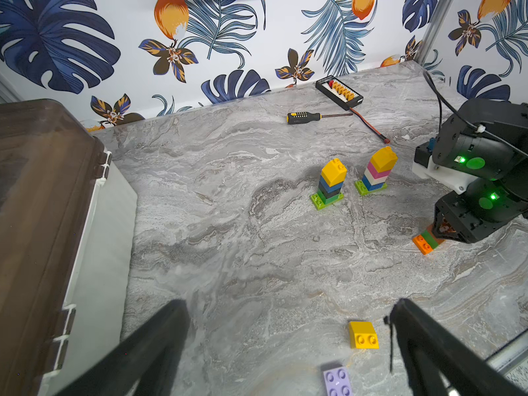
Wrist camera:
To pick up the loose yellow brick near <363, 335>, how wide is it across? 1.5 in.
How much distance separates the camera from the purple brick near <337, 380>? 11.3 in.
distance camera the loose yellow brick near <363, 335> 12.1 in.
